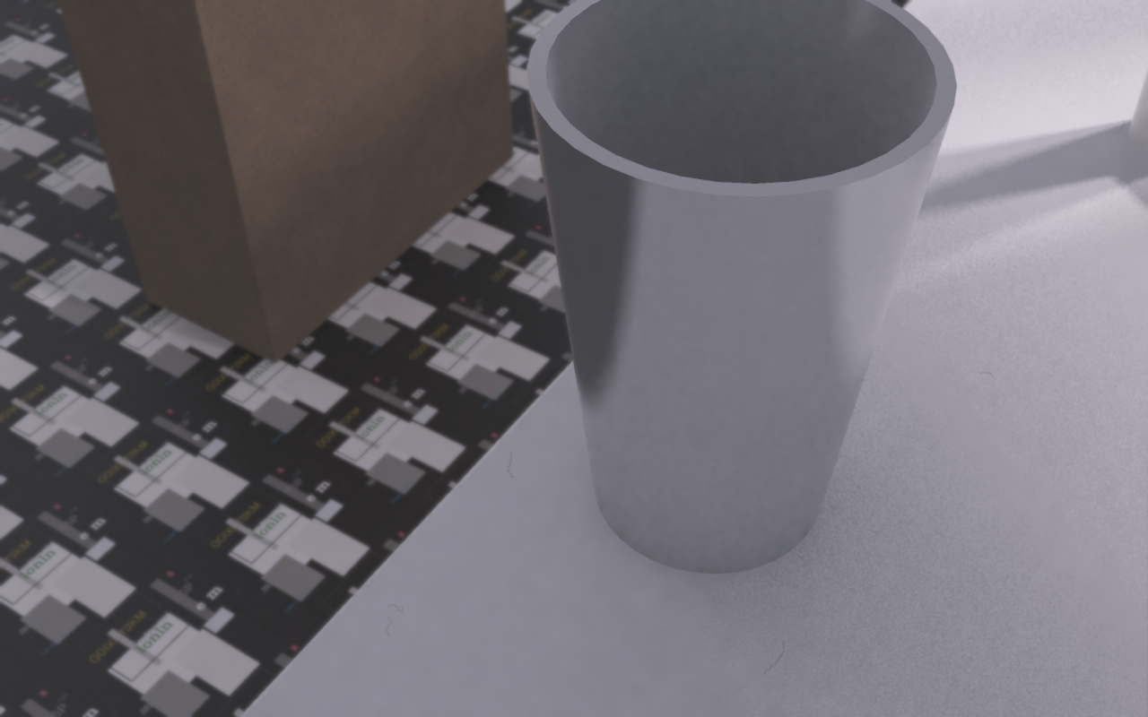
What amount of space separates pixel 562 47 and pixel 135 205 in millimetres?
1491

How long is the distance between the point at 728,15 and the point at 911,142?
55 millimetres

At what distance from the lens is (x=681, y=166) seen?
26.4 cm

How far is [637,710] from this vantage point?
24.9 cm

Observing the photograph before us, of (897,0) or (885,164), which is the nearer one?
(885,164)

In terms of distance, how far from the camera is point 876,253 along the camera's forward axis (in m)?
0.215

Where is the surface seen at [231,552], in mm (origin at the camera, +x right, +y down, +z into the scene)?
(-356, 202, 1466)

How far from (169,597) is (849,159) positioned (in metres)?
1.292

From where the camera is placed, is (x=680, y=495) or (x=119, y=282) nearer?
(x=680, y=495)

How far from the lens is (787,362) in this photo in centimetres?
22.5

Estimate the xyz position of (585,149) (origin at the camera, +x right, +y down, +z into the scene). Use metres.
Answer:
(0.002, -0.030, 0.205)

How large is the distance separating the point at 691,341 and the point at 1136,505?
11.7 centimetres

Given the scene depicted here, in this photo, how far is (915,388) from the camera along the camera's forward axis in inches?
12.07

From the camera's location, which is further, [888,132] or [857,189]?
[888,132]

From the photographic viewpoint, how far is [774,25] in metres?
0.246

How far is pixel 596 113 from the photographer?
0.809 ft

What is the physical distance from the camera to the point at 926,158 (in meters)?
0.208
